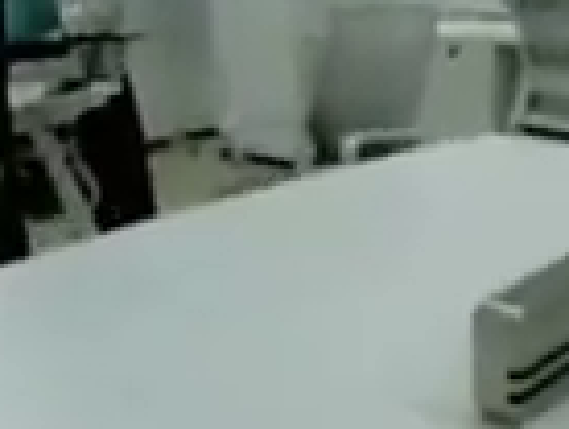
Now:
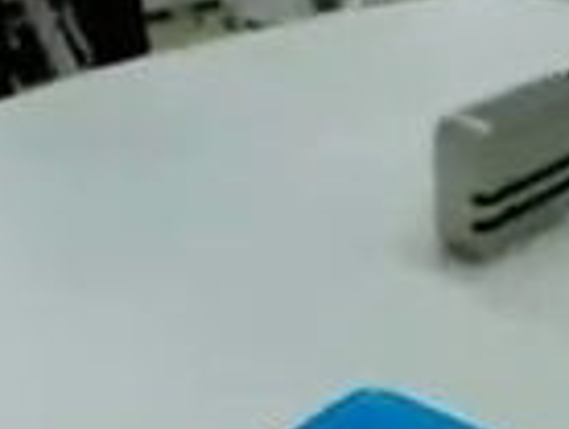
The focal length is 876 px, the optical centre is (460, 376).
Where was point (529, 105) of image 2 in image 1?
[551, 287]
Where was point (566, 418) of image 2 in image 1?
out of view
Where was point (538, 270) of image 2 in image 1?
out of view
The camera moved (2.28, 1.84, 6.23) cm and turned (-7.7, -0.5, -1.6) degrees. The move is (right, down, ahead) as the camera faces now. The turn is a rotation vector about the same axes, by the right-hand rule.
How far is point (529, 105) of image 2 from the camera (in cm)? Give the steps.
Match in image 1: (551, 287)
Lens distortion: too large to triangulate
Depth ≈ 39.3 cm
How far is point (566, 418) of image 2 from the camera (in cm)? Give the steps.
Match in image 1: out of view, so can't triangulate
Depth ≈ 30.6 cm
